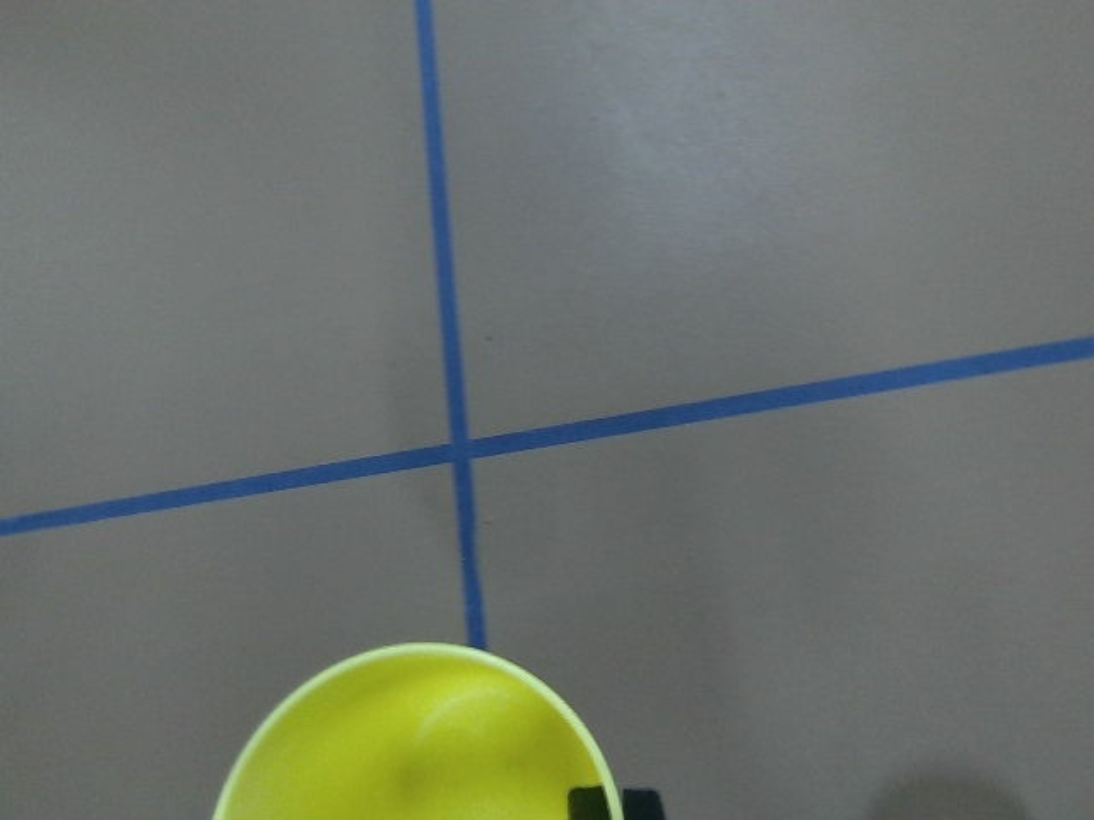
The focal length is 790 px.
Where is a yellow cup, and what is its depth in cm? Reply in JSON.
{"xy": [407, 730], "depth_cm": 21.7}
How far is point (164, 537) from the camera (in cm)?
42.9
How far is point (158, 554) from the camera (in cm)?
42.8
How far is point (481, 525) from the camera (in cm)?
40.4
